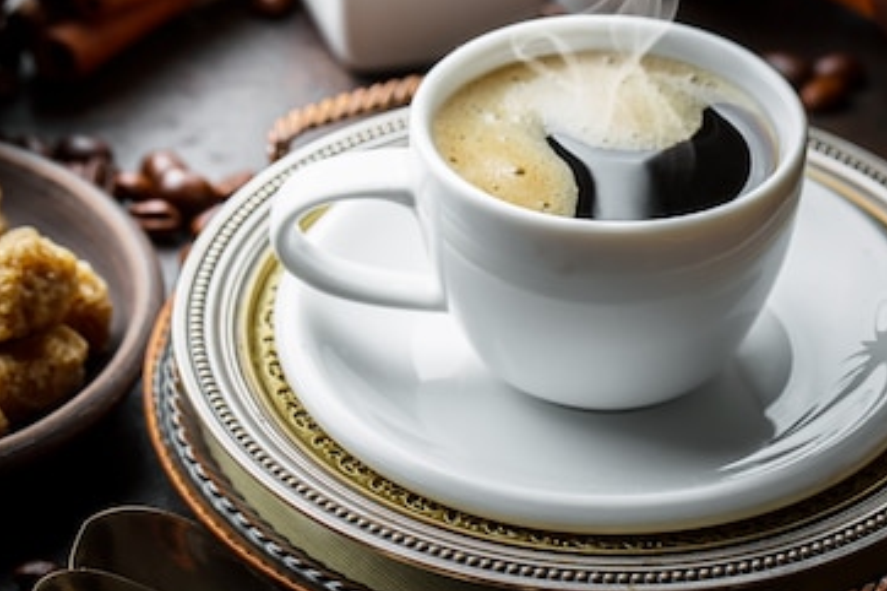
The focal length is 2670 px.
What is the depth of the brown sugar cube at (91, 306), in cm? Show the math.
Endpoints: (78, 258), (96, 353)
Physical size ≈ 2.2 cm
Size in pixels = √((96 - 78)² + (353 - 258)²) = 97 px
Distance from the camera = focal length × physical size / size in pixels = 2670 × 2.2 / 97 = 60.6 cm
